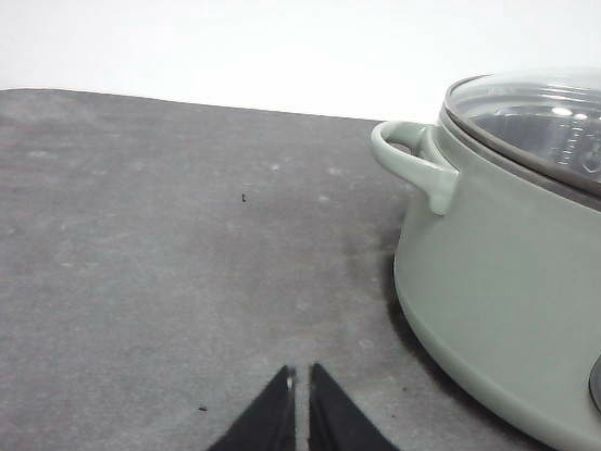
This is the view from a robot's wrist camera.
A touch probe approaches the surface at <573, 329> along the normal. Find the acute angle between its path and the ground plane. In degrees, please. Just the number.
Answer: 2
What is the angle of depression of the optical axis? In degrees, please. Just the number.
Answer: 29
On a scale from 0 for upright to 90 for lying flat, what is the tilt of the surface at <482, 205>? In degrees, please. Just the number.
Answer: 3
